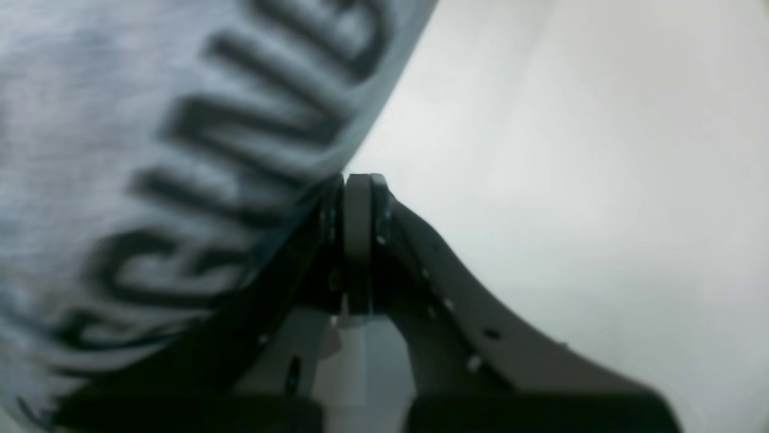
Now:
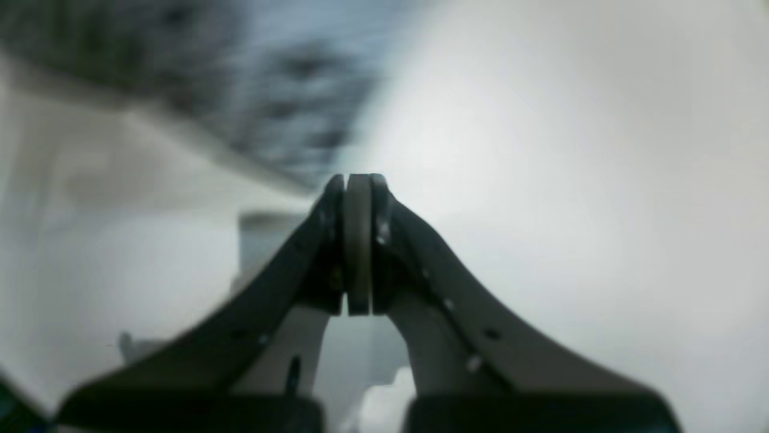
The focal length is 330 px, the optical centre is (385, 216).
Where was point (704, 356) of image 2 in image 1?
[706, 326]
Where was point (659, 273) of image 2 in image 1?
[630, 237]
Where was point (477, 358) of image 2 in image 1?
on the gripper
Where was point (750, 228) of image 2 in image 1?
[743, 159]
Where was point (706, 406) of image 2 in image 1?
[718, 384]
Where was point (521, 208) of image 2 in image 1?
[434, 191]
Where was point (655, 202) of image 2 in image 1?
[607, 150]
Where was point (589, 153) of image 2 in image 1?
[505, 105]
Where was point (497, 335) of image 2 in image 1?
on the gripper
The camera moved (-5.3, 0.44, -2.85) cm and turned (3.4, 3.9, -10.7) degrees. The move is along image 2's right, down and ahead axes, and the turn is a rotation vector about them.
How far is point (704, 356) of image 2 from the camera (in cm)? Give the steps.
Same point in image 1: (706, 326)
Lens distortion: small
With the camera's turn undone = (706, 326) rotated by (-3.4, -3.9, 10.7) degrees = (646, 395)
Disparity in x = 646 − 704 = -58 px
Pixels from centre = 646 − 385 = 261 px
Depth = (focal length × move right − pixels from centre × move ahead) ÷ disparity = (330 × (-5.3) − 261 × (-2.85)) ÷ (-58) = (-1749 − (-743.85)) ÷ (-58) = -1005.15 ÷ (-58) = 17.3 cm
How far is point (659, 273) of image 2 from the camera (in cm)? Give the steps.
Same point in image 1: (630, 237)
Lens distortion: small
With the camera's turn undone = (630, 237) rotated by (-3.4, -3.9, 10.7) degrees = (589, 297)
Disparity in x = 589 − 659 = -70 px
Pixels from centre = 589 − 385 = 204 px
Depth = (focal length × move right − pixels from centre × move ahead) ÷ disparity = (330 × (-5.3) − 204 × (-2.85)) ÷ (-70) = (-1749 − (-581.4)) ÷ (-70) = -1167.6 ÷ (-70) = 16.7 cm
